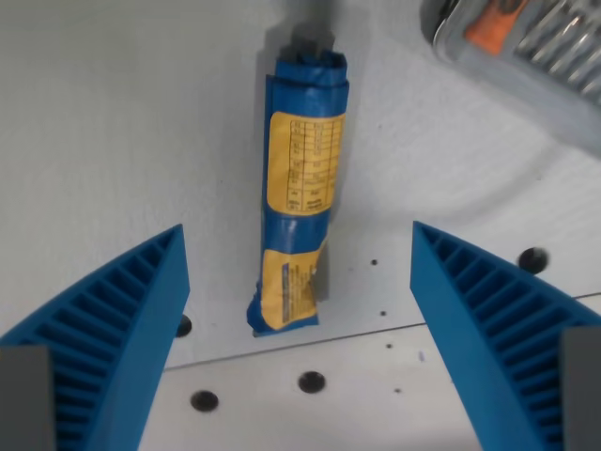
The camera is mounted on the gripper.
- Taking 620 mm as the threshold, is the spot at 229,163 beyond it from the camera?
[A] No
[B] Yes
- [A]
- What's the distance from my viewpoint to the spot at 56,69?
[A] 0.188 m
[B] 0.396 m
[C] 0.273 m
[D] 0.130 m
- [C]
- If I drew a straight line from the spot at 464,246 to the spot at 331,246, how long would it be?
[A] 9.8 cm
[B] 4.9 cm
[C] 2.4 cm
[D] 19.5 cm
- [D]
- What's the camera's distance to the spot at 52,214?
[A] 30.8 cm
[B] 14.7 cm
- [A]
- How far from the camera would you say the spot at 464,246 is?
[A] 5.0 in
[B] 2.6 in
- [A]
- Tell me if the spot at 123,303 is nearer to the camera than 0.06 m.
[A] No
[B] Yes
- [A]
